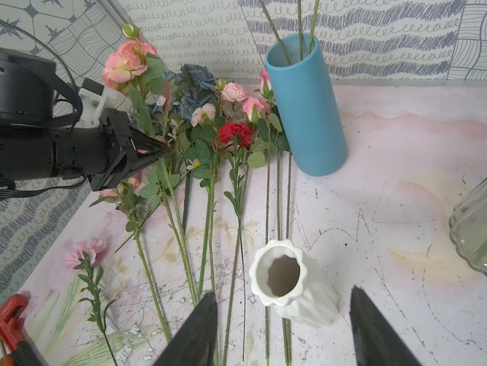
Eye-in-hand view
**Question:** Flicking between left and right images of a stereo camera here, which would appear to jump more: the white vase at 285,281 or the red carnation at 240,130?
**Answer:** the white vase

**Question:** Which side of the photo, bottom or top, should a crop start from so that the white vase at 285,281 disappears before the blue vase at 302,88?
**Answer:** bottom

